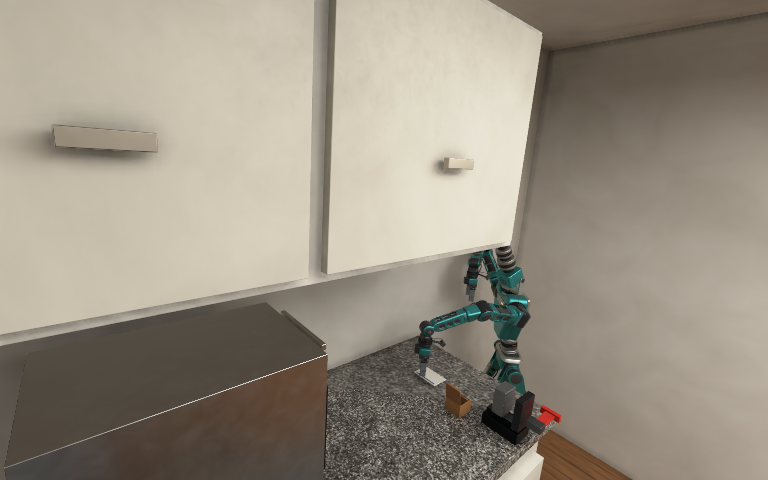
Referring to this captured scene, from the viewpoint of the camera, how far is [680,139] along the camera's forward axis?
200.9 centimetres

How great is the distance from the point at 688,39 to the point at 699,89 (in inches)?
11.20

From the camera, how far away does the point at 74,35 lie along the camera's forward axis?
1.625 ft

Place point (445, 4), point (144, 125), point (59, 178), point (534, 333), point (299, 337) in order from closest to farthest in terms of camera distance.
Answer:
point (59, 178)
point (144, 125)
point (445, 4)
point (299, 337)
point (534, 333)

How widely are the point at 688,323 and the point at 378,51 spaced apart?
2.357 meters

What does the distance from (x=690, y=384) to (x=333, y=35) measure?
2651 mm

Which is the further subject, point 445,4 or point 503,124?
point 503,124

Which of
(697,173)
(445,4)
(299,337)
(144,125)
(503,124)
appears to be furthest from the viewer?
(697,173)

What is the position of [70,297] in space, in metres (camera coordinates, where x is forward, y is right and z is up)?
(0.554, -0.490, -0.090)

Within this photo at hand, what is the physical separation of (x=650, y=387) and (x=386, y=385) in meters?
1.759

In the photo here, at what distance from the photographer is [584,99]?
2361 millimetres

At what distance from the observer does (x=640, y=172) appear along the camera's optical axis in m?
2.166

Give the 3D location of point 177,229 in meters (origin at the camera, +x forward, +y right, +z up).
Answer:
(0.631, -0.367, 0.019)

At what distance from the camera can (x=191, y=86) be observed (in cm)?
59.8

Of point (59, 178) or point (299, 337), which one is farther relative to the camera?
point (299, 337)

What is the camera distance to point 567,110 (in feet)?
8.031

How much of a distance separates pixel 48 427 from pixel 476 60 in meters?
1.329

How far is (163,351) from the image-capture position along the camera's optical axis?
0.955 m

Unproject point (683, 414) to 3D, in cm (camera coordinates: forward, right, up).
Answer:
(211.9, 178.9, -104.2)

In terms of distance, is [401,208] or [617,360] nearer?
[401,208]

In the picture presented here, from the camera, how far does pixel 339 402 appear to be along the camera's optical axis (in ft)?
5.159

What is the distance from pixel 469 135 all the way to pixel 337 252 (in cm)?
56.9

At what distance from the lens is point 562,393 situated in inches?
104.87
